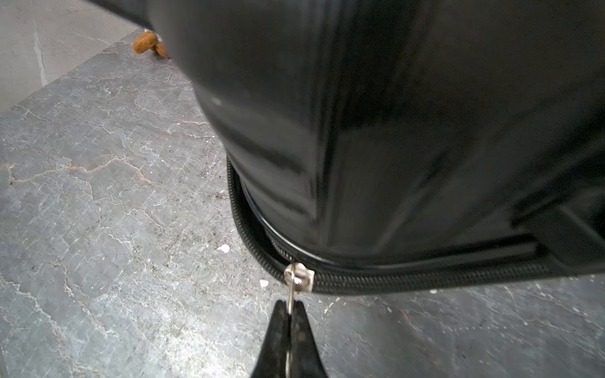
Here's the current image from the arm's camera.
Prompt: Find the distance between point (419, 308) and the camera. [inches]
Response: 6.7 inches

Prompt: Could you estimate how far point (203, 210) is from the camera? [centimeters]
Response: 23.2 centimeters

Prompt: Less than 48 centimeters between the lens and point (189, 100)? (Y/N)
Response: Y

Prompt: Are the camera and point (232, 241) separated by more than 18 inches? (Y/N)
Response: N

